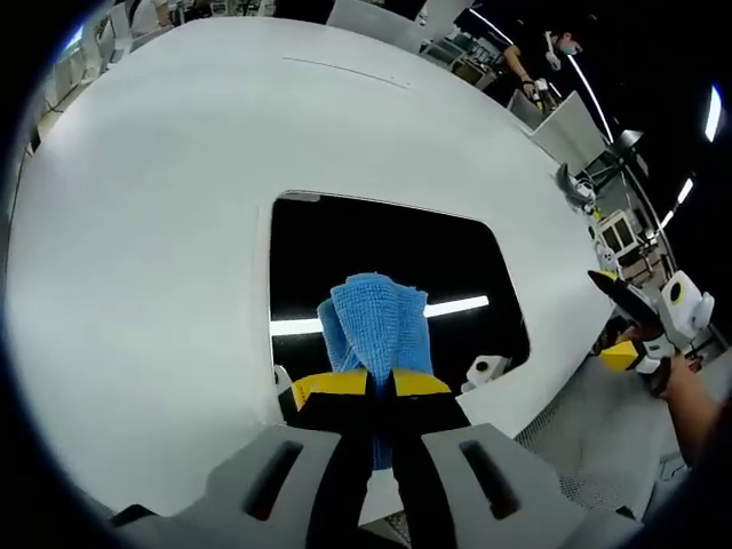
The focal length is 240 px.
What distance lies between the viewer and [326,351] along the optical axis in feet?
0.43

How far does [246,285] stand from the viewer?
0.13 metres

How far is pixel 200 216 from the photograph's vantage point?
0.13 meters

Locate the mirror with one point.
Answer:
[378,269]

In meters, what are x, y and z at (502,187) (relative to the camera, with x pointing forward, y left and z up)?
(0.351, -0.214, 0.140)

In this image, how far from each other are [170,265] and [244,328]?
0.07 m

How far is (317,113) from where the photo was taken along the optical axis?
9.10 inches

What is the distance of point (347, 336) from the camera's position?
128 millimetres

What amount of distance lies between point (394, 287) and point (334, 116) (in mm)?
224

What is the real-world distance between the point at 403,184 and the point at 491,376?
0.20 meters

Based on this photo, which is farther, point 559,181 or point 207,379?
point 559,181

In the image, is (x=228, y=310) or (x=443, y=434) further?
(x=228, y=310)

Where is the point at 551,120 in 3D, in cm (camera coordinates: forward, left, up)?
(73.9, -82.3, 69.7)

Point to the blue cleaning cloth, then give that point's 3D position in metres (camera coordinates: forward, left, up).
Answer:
[378,323], at (0.127, -0.001, -0.028)

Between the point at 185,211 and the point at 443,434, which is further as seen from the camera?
the point at 185,211

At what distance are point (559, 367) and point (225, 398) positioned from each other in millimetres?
348

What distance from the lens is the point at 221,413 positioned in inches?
3.64

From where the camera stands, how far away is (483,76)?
8.576ft

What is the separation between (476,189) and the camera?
0.30 metres
